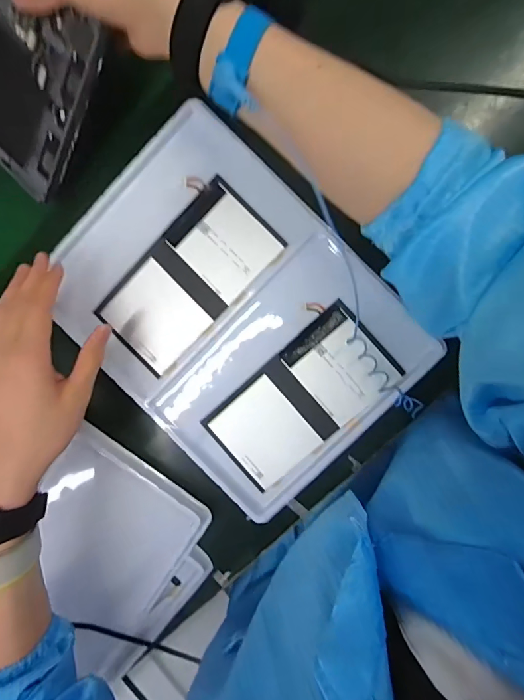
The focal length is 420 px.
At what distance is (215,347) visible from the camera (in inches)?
15.55

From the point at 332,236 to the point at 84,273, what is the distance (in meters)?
0.23

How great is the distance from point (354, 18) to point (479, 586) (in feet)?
1.58

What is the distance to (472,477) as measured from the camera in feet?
0.85

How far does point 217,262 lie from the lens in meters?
0.39

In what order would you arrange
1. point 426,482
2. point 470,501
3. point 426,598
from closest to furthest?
point 426,598, point 470,501, point 426,482

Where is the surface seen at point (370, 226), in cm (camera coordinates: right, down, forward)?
(7.7, -8.8, 29.6)

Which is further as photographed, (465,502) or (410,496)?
(410,496)

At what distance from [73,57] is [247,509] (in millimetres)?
409

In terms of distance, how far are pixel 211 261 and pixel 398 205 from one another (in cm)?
18.2

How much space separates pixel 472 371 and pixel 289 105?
0.21m

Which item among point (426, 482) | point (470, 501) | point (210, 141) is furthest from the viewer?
point (210, 141)

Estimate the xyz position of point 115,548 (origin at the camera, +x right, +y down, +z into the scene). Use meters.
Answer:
(-0.153, 0.206, 0.434)

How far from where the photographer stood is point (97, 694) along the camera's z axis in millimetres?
338

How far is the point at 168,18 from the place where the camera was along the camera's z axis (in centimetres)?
27.6

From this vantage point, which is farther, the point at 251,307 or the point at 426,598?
the point at 251,307

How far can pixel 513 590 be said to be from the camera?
0.19m

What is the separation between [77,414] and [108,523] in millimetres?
162

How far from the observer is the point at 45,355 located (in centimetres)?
31.2

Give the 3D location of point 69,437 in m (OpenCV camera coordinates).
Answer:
(-0.151, 0.068, 0.327)

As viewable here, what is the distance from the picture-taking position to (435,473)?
0.29m

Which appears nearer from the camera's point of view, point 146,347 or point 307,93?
point 307,93

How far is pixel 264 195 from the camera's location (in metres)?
0.38
